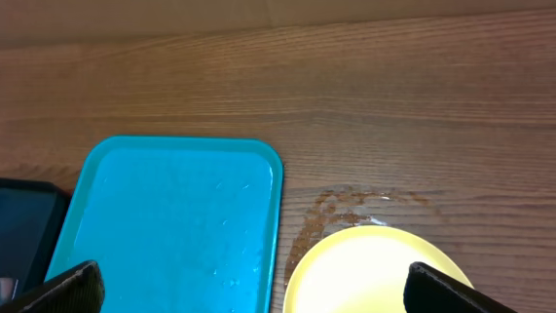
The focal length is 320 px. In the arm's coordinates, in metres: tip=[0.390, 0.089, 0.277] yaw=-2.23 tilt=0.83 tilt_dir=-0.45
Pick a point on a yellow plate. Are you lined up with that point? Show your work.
Yellow plate: at (343, 304)
Spot straight below the gripper: (309, 285)
Error right in the image ≈ 0.033 m
Error up in the image ≈ -0.018 m
Image right, in the arm's axes = (cos(yaw), sin(yaw)) = (cos(-2.23), sin(-2.23)) = (-0.612, -0.790)
Image up, in the arm's axes = (-sin(yaw), cos(yaw)) = (0.790, -0.612)
Move = error right · image right + error up · image up = 0.033 · (-0.612, -0.790) + (-0.018) · (0.790, -0.612) = (-0.034, -0.015) m
New position = tip + move = (0.390, 0.089) + (-0.034, -0.015) = (0.356, 0.074) m
Length of the move = √((-0.034)² + (-0.015)²) = 0.037 m
Lined up (within 0.02 m)? 0.037 ≥ 0.02, so no
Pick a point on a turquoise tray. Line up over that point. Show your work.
Turquoise tray: at (171, 218)
Spot straight below the gripper: (309, 285)
Error right in the image ≈ -0.179 m
Error up in the image ≈ 0.082 m
Image right, in the arm's axes = (cos(yaw), sin(yaw)) = (cos(-2.23), sin(-2.23)) = (-0.612, -0.790)
Image up, in the arm's axes = (-sin(yaw), cos(yaw)) = (0.790, -0.612)
Move = error right · image right + error up · image up = -0.179 · (-0.612, -0.790) + 0.082 · (0.790, -0.612) = (0.174, 0.091) m
New position = tip + move = (0.390, 0.089) + (0.174, 0.091) = (0.564, 0.180) m
Length of the move = √(0.174² + 0.091²) = 0.196 m
Lined up already (within 0.02 m)? 0.196 ≥ 0.02, so no
